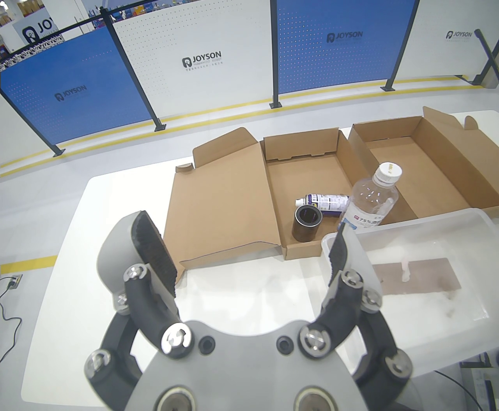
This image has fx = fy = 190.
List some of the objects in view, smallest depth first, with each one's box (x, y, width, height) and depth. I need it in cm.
- clear plastic bottle: [339, 162, 63, 67], 28.0 cm
- brown rectangular sheet: [373, 258, 88, 37], 32.9 cm
- black cylindrical container: [292, 205, 30, 37], 37.2 cm
- open cardboard box: [164, 128, 205, 151], 43.5 cm

